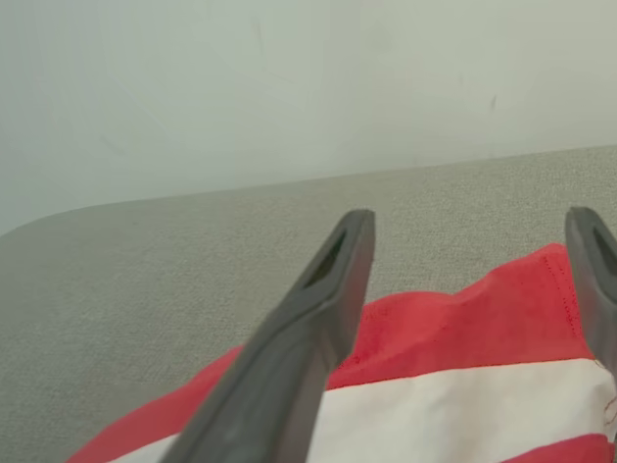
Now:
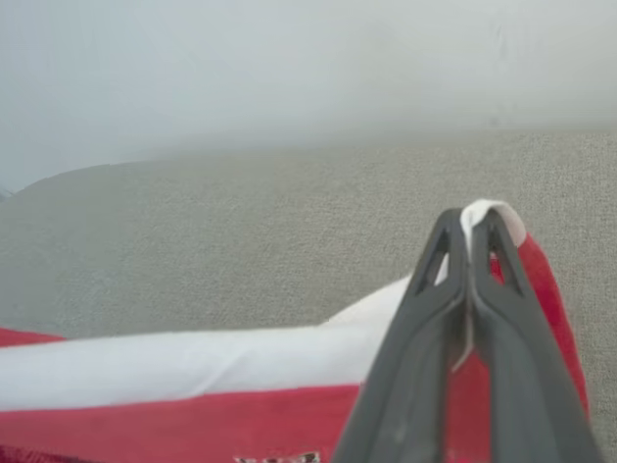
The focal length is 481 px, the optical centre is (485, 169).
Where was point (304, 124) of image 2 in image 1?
[307, 174]
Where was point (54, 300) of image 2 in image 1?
[67, 289]
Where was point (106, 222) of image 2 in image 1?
[121, 233]
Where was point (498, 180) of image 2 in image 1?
[497, 180]
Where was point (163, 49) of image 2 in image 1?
[186, 101]
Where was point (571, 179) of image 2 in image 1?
[559, 174]
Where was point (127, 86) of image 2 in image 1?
[142, 138]
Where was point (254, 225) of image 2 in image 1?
[273, 221]
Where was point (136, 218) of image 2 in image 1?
[153, 227]
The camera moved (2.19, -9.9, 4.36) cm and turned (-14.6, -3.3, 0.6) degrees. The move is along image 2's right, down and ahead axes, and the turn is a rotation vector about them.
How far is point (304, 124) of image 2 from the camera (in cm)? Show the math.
Same point in image 1: (307, 174)
Lens distortion: small
Without the rotation = (307, 174) rotated by (14.6, 3.3, -0.6) degrees = (333, 52)
Shift in y = 52 - 124 = -72 px
Pixels from centre = 52 - 169 = -117 px
Depth = (focal length * move down - pixels from centre * move ahead) / shift = (481 * (-9.9) - (-117) * 4.36) / (-72) = (-4761.9 - (-510.12)) / (-72) = -4251.78 / (-72) = 59.1 cm
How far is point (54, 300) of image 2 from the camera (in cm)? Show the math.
Same point in image 1: (67, 289)
Lens distortion: too large to triangulate
Depth by eye: about 35.0 cm
